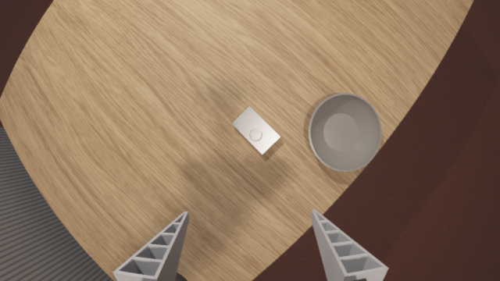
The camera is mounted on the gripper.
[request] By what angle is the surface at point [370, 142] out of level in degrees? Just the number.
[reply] 48
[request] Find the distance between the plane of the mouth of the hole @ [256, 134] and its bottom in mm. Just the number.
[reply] 10
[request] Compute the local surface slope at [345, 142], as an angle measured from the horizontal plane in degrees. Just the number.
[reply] 0
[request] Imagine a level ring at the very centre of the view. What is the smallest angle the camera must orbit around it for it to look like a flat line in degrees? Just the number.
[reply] 85
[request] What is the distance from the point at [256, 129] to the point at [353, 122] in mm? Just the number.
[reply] 154
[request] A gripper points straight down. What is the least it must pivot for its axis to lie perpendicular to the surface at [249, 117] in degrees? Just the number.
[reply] 0
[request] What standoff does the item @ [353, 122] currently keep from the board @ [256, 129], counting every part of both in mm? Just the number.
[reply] 43
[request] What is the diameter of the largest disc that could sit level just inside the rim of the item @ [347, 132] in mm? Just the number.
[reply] 110
